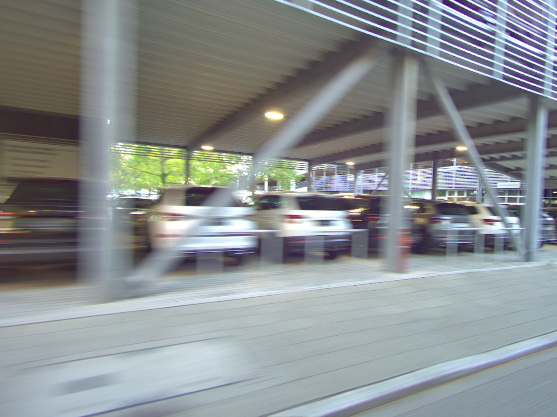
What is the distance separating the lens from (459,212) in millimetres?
9399

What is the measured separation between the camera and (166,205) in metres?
6.12

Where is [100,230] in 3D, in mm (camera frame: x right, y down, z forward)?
(-2245, 274, 4492)

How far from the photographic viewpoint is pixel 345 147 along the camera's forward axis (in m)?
24.7

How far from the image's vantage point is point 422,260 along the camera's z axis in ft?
25.6

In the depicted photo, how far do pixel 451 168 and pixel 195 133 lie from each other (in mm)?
25181

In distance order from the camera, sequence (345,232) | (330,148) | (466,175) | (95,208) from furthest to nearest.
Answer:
(466,175)
(330,148)
(345,232)
(95,208)

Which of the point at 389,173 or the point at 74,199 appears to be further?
the point at 389,173

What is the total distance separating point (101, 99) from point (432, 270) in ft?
20.4

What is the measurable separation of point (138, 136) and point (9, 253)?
65.3 ft

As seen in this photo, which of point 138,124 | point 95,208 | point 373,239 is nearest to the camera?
point 95,208

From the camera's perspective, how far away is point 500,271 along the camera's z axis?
689 cm

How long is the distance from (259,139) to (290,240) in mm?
16815

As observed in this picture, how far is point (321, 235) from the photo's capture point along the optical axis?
7267 millimetres

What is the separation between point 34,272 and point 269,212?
173 inches

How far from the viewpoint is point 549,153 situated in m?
20.3

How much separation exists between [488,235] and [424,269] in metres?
5.13

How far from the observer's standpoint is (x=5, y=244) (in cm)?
493

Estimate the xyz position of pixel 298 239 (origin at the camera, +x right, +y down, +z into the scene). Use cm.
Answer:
(43, 62, 705)

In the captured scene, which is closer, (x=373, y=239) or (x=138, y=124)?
(x=373, y=239)

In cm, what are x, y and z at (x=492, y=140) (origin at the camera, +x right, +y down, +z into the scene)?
(1314, -401, 2028)

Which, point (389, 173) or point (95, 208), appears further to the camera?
point (389, 173)

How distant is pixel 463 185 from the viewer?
3260cm
